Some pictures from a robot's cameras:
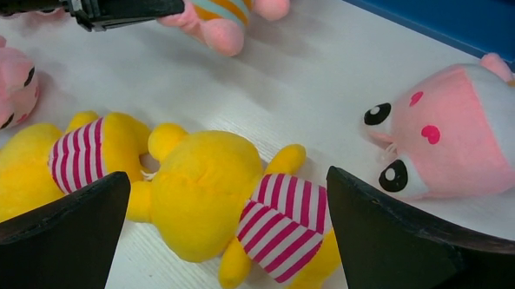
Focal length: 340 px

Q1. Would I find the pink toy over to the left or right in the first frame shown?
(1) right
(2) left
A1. (1) right

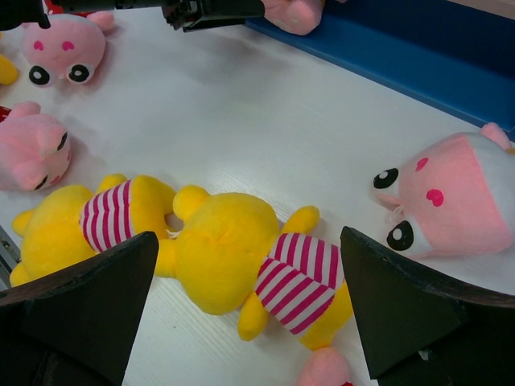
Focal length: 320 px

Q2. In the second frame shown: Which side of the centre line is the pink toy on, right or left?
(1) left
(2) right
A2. (1) left

